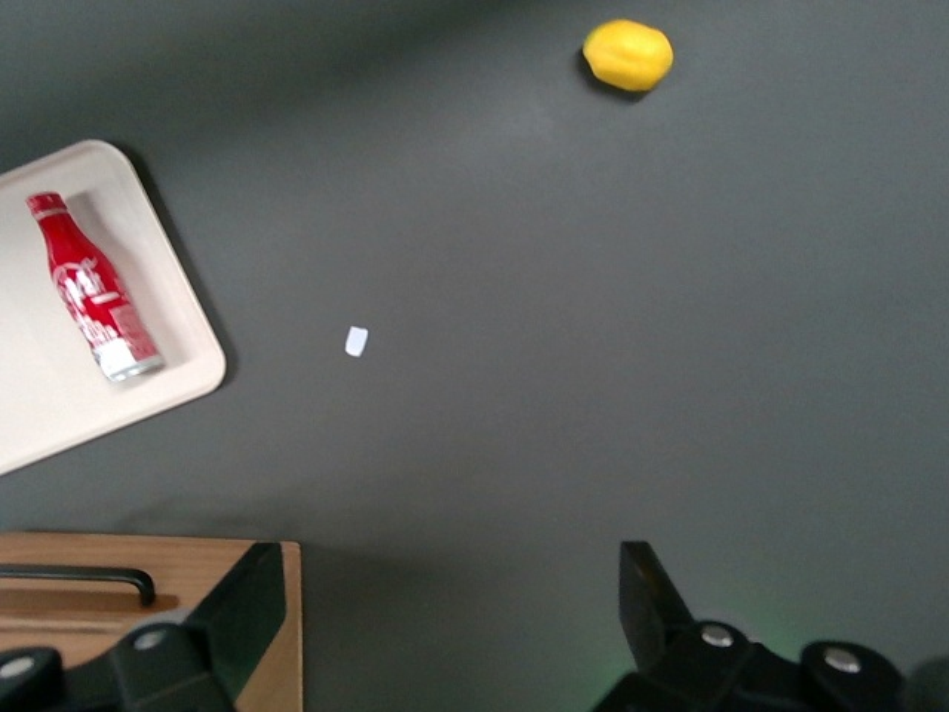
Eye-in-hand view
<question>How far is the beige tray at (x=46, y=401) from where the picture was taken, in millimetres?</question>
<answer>~601 millimetres</answer>
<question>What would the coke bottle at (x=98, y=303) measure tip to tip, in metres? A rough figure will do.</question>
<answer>~0.19 metres</answer>
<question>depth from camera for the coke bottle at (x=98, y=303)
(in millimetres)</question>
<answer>~547 millimetres</answer>
